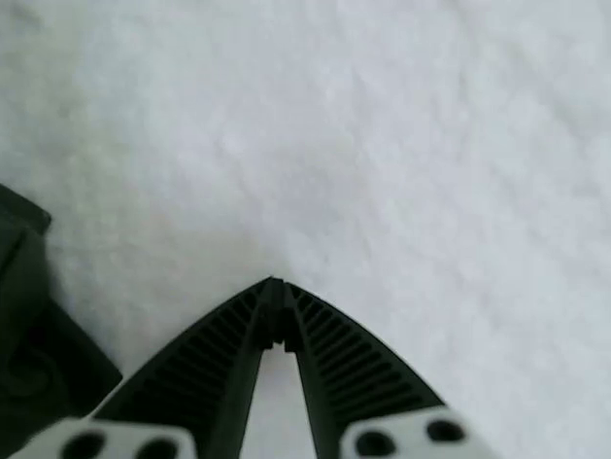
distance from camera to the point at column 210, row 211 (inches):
5.4
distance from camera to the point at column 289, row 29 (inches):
5.1
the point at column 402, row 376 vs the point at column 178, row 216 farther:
point at column 178, row 216
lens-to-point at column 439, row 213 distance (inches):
5.7
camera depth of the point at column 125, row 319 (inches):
5.6
